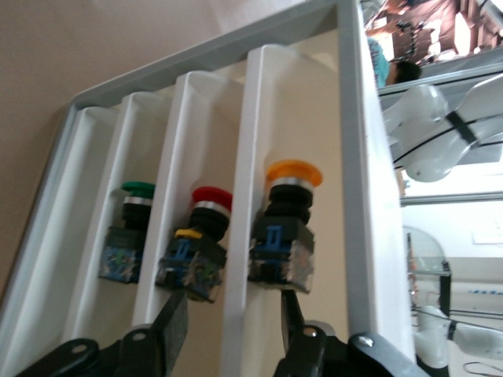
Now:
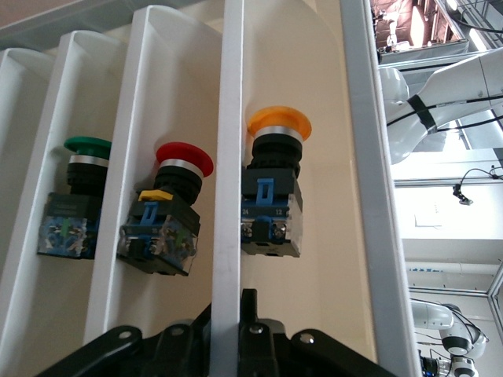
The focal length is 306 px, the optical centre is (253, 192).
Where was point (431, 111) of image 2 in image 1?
[470, 126]
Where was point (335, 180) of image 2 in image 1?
hidden
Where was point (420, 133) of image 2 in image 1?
[460, 150]
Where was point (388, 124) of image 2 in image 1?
[424, 143]
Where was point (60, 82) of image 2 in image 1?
[118, 136]
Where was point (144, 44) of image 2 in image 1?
[182, 103]
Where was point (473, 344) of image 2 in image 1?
out of view
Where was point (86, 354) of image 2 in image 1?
on the gripper
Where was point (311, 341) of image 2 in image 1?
on the gripper
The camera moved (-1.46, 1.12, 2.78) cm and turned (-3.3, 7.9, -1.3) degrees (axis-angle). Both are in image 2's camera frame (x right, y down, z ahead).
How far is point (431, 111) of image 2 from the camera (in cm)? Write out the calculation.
Same point in image 1: (470, 126)
Lens distortion: small
Without the rotation = (470, 126) rotated by (3.3, -7.9, 1.3) degrees = (416, 118)
Shift in x = 416 - 431 = -15 px
Pixels from centre = 416 - 253 = 163 px
Depth = (focal length * move right - pixels from centre * move ahead) / shift = (306 * (-1.46) - 163 * 2.78) / (-15) = (-446.76 - 453.14) / (-15) = -899.9 / (-15) = 60.0 cm
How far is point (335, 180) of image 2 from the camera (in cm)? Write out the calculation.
Same point in image 1: hidden, so can't triangulate
Depth by eye: about 31.3 cm
